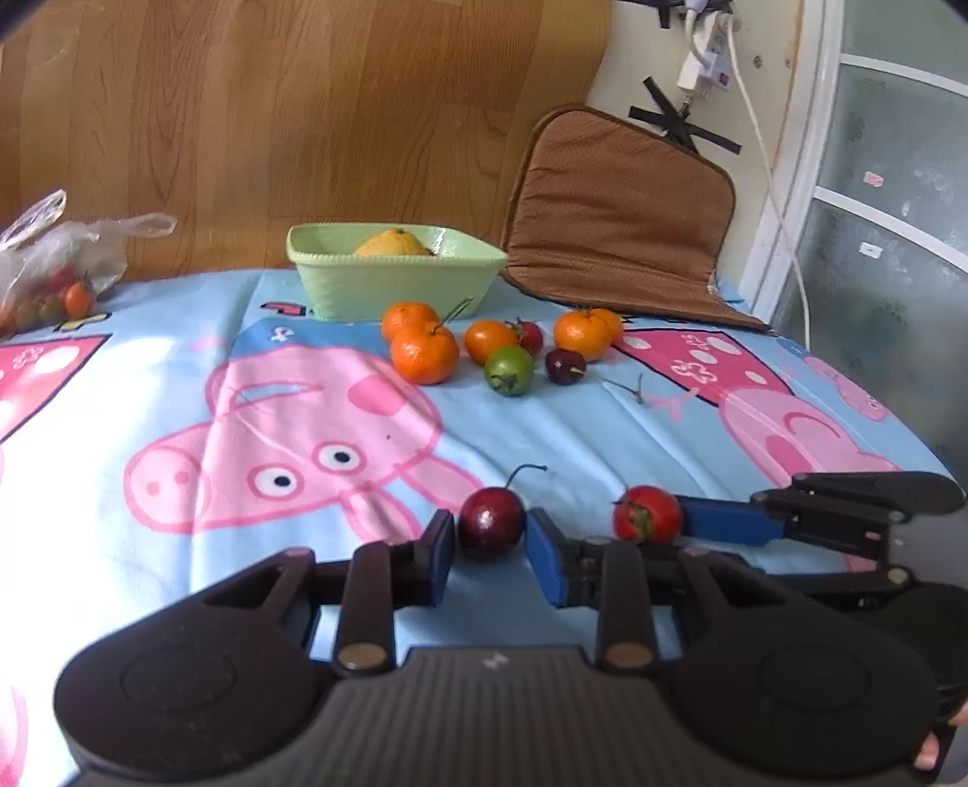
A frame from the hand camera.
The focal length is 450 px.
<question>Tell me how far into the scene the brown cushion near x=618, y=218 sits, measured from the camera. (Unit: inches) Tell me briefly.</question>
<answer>Measured from the camera, the brown cushion near x=618, y=218 is 21 in away.</answer>
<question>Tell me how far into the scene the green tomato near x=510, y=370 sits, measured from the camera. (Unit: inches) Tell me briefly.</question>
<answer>Measured from the camera, the green tomato near x=510, y=370 is 10 in away.</answer>
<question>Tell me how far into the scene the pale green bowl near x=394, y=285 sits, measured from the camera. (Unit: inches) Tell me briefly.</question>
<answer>Measured from the camera, the pale green bowl near x=394, y=285 is 12 in away.</answer>
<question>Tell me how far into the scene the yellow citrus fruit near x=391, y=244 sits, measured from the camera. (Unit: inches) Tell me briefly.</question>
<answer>Measured from the camera, the yellow citrus fruit near x=391, y=244 is 12 in away.</answer>
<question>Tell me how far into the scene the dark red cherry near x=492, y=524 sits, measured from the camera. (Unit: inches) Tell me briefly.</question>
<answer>Measured from the camera, the dark red cherry near x=492, y=524 is 6 in away.</answer>
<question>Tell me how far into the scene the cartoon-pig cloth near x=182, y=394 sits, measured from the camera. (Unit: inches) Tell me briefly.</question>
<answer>Measured from the camera, the cartoon-pig cloth near x=182, y=394 is 8 in away.</answer>
